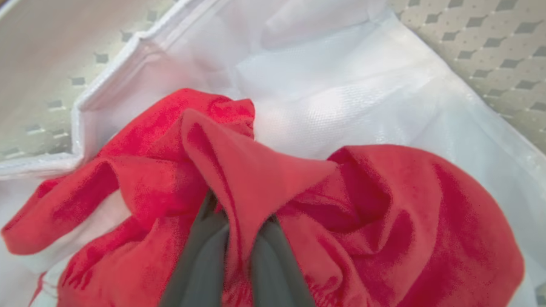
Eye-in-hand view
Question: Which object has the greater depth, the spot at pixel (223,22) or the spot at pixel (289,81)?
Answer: The spot at pixel (289,81).

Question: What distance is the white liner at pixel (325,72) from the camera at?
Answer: Around 0.172 m.

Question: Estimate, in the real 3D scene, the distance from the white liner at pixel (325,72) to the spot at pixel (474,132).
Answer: Around 0.082 m.

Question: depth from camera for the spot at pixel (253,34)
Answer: Around 0.159 m.

